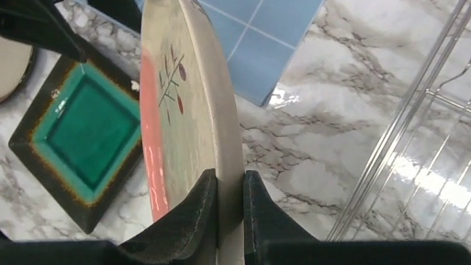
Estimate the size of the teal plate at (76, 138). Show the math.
True size ~ 20.6 cm
Edges: (48, 189), (123, 71)
Size in pixels = sqrt((123 - 48)**2 + (189 - 71)**2) = 140 px
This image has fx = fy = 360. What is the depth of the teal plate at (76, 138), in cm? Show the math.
Depth = focal length * true size / size in pixels = 360 * 20.6 / 140 = 53.0 cm
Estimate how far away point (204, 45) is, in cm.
14.5
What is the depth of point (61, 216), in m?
0.538
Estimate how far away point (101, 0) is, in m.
0.335
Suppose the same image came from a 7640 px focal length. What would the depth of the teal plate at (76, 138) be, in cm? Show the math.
Depth = focal length * true size / size in pixels = 7640 * 20.6 / 140 = 1124.2 cm
